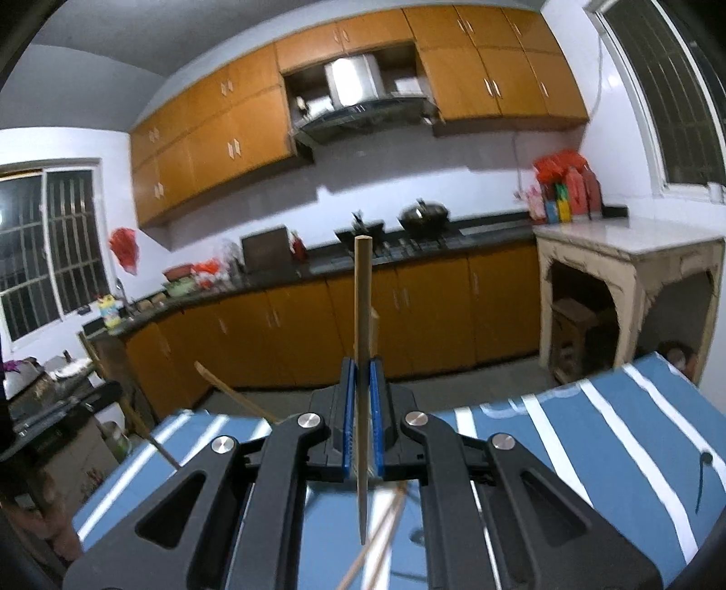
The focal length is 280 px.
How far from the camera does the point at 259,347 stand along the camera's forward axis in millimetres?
1670

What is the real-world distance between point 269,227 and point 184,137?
3.374ft

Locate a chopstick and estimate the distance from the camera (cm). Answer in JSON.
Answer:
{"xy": [236, 395], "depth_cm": 27.6}

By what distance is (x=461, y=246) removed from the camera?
133.9 centimetres

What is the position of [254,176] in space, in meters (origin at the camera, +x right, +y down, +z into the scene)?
(-0.752, -0.822, 1.723)

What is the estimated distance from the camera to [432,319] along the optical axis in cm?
146.4

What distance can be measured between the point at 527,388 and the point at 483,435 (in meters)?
1.122

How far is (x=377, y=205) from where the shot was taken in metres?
1.871

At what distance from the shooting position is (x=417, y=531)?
0.246m

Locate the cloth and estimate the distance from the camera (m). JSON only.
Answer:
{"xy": [566, 454], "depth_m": 0.277}

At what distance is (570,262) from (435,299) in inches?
28.23

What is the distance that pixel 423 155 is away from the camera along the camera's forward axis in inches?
68.20

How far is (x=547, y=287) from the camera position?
1.215m

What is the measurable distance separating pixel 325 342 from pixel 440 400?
72.7 centimetres

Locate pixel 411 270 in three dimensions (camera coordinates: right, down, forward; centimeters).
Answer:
(24.9, -12.3, 140.2)

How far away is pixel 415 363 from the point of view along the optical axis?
156.3 cm

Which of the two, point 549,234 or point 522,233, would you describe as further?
point 522,233

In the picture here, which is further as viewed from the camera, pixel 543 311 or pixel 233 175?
pixel 233 175
